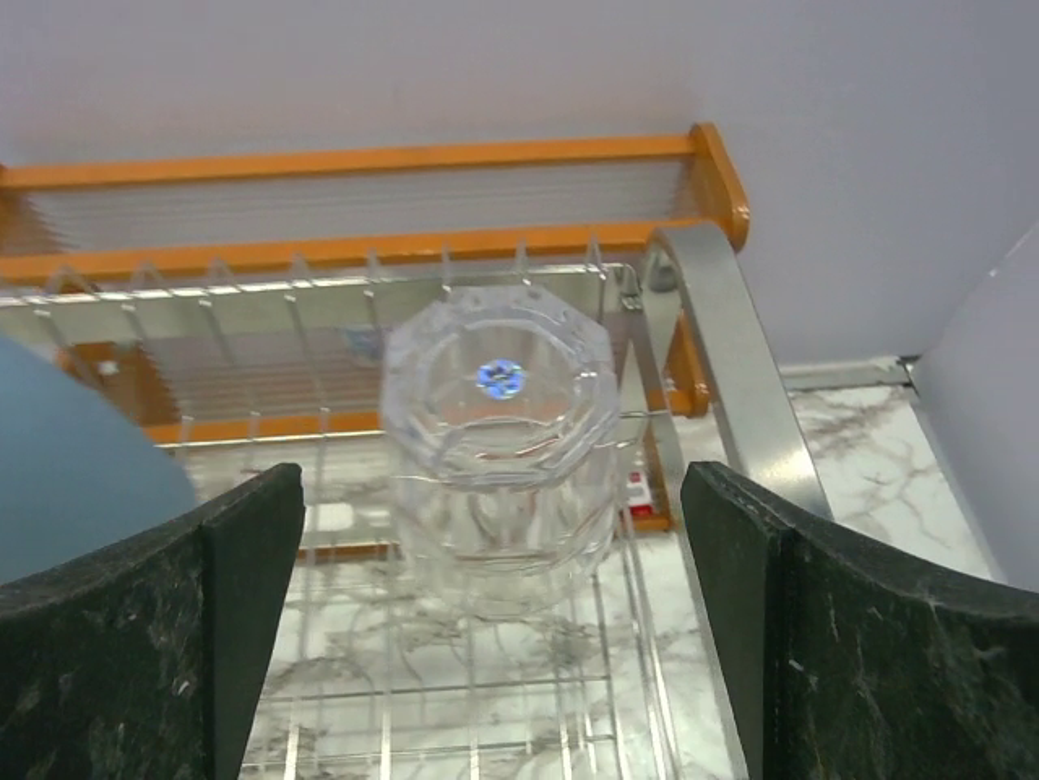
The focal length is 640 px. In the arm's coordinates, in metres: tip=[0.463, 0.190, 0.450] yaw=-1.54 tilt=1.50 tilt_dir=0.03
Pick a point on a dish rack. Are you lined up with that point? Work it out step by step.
Dish rack: pixel (268, 329)
Where the gripper would land, going straight down: (497, 533)
Error right in the image ≈ -0.103 m
Error up in the image ≈ 0.117 m
Image right, in the arm's axes = (cos(yaw), sin(yaw)) = (cos(-1.54), sin(-1.54)) = (0.031, -1.000)
Image up, in the arm's axes = (-sin(yaw), cos(yaw)) = (1.000, 0.031)
Move = error right × image right + error up × image up = -0.103 × (0.031, -1.000) + 0.117 × (1.000, 0.031) = (0.114, 0.107) m
Goal = tip + move = (0.463, 0.190) + (0.114, 0.107) = (0.577, 0.297) m
Distance to move = √(0.114² + 0.107²) = 0.156 m
Lined up (within 0.02 m)? 0.156 ≥ 0.02, so no
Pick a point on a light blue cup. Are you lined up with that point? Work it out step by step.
Light blue cup: pixel (85, 480)
Where the gripper would land, going straight down: (497, 533)
Error right in the image ≈ -0.117 m
Error up in the image ≈ 0.014 m
Image right, in the arm's axes = (cos(yaw), sin(yaw)) = (cos(-1.54), sin(-1.54)) = (0.031, -1.000)
Image up, in the arm's axes = (-sin(yaw), cos(yaw)) = (1.000, 0.031)
Move = error right × image right + error up × image up = -0.117 × (0.031, -1.000) + 0.014 × (1.000, 0.031) = (0.010, 0.117) m
Goal = tip + move = (0.463, 0.190) + (0.010, 0.117) = (0.473, 0.307) m
Distance to move = √(0.010² + 0.117²) = 0.117 m
Lined up (within 0.02 m)? 0.117 ≥ 0.02, so no
